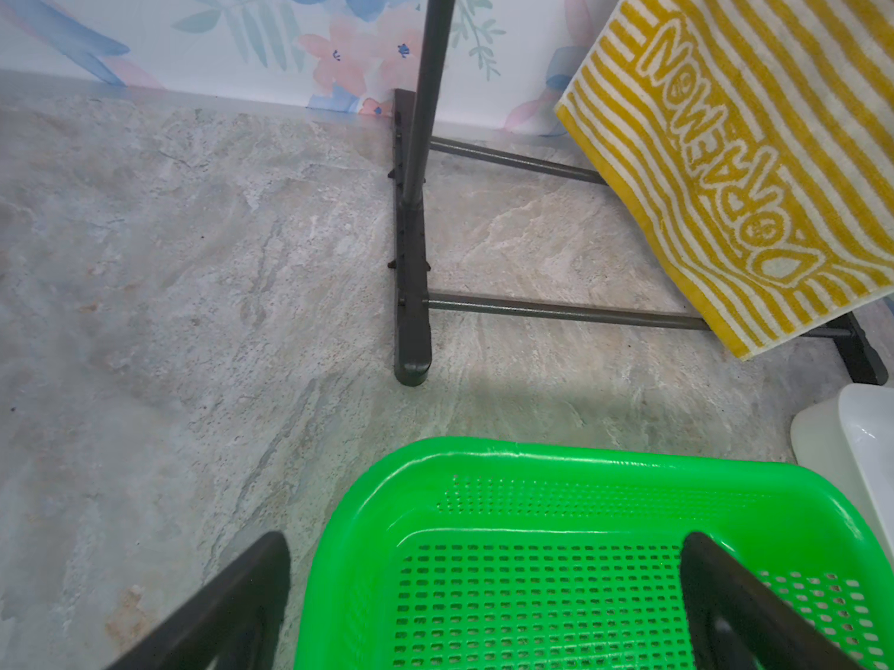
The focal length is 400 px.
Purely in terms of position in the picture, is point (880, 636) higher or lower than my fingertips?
lower

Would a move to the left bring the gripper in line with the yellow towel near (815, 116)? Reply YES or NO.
NO

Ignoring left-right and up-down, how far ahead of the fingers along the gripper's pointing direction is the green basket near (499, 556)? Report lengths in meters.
about 0.121 m

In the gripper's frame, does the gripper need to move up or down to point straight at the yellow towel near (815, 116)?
up

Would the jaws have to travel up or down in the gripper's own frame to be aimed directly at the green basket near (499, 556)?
down

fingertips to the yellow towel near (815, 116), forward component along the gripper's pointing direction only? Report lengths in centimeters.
about 26.9 cm

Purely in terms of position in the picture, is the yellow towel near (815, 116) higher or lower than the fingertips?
higher

